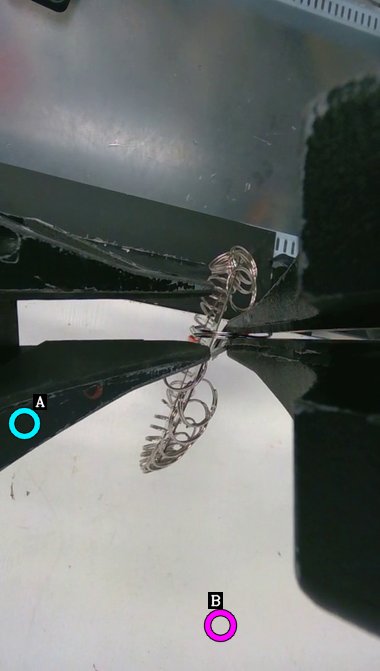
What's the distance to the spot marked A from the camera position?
7.7 cm
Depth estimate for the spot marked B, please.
38.1 cm
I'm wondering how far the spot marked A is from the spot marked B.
44.0 cm
